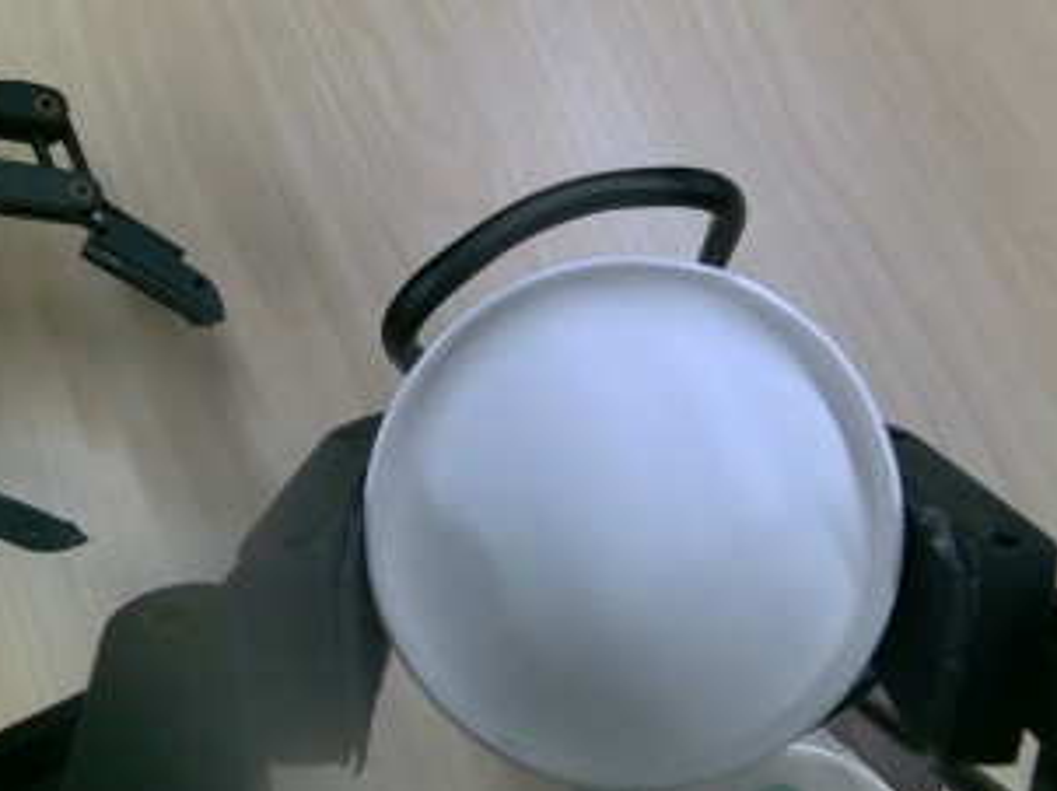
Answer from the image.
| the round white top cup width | 5.5 cm |
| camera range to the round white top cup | 7.9 cm |
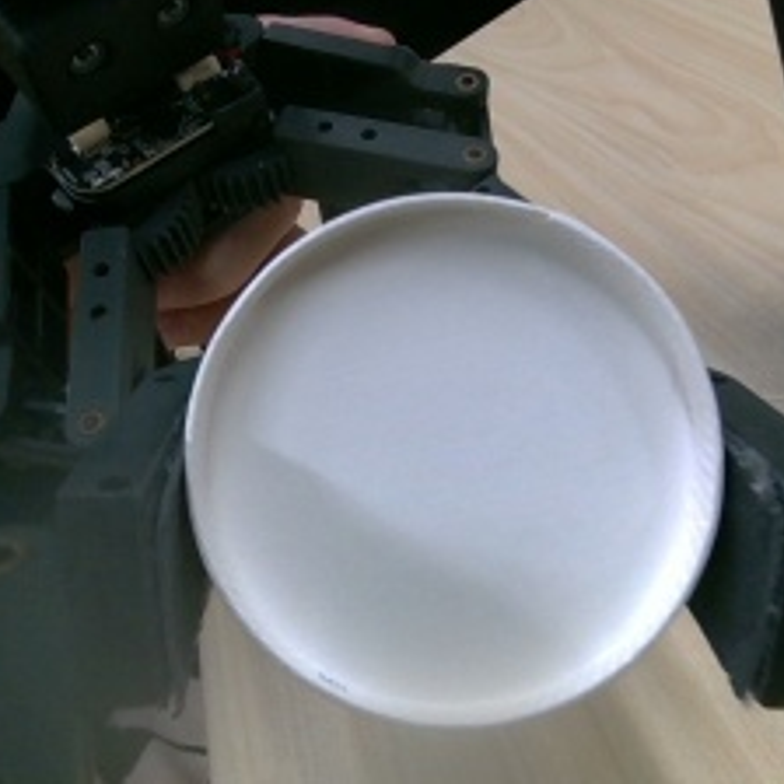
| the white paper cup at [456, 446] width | 5.3 cm |
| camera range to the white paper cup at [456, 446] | 7.7 cm |
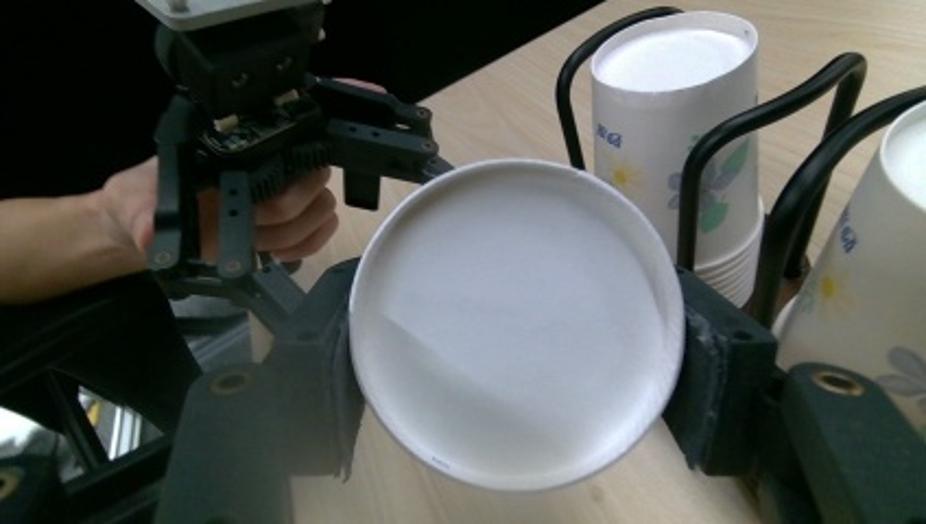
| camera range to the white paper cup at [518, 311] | 7.7 cm |
